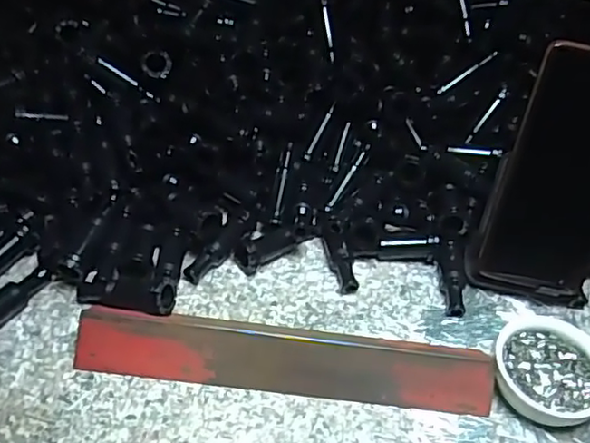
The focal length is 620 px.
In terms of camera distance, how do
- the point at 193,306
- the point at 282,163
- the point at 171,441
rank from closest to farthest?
the point at 171,441 < the point at 193,306 < the point at 282,163

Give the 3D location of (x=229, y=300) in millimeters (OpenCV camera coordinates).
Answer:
(-46, 55, 438)

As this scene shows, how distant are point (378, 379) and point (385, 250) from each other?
0.384 feet

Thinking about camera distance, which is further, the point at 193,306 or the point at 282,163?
the point at 282,163

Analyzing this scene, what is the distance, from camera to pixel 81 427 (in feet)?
1.189

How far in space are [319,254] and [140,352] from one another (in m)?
0.155

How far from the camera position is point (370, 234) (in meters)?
0.454

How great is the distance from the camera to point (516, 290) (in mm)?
452

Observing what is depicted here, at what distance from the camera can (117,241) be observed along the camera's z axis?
1.467 ft

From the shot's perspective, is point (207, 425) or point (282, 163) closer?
point (207, 425)

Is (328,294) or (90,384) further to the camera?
(328,294)

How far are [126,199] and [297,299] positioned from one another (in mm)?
151

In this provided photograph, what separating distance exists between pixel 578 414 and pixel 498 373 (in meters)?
0.052

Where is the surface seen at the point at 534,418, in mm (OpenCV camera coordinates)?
(149, 123, 377)

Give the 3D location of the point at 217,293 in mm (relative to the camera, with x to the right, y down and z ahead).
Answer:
(-55, 51, 441)

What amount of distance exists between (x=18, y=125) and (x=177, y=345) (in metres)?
0.220

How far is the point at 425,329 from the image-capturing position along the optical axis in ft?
1.408

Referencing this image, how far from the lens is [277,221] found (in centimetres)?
47.6

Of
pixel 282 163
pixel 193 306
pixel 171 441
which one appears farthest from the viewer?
pixel 282 163

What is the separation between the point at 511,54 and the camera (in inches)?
21.61

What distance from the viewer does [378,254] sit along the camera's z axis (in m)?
0.471

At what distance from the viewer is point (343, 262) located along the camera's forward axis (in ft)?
1.493

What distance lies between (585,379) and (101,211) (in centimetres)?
34.9
